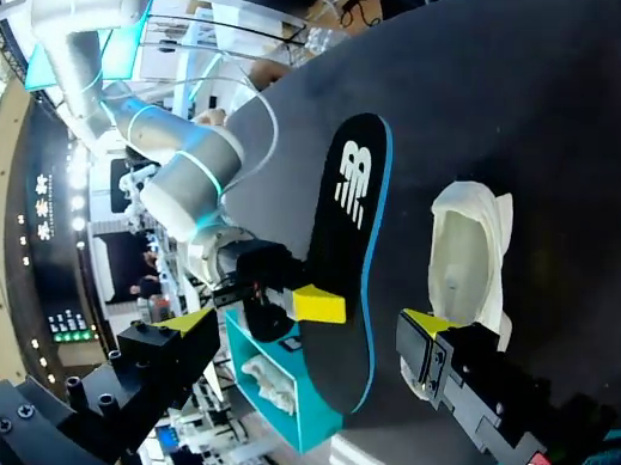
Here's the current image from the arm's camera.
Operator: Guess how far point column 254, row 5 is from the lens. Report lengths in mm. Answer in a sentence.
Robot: Relative to the camera, point column 254, row 5 sits at a depth of 1210 millimetres.
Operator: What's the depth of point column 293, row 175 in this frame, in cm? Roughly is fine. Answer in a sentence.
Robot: In camera coordinates, point column 293, row 175 has a depth of 58 centimetres.
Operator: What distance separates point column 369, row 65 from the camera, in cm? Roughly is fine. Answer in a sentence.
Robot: Point column 369, row 65 sits 37 centimetres from the camera.
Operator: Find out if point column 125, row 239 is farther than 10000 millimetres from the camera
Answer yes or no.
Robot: No
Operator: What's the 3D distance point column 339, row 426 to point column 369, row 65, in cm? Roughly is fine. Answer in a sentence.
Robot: The distance of point column 339, row 426 from point column 369, row 65 is about 83 centimetres.
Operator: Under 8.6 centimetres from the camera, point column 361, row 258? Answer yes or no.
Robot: No
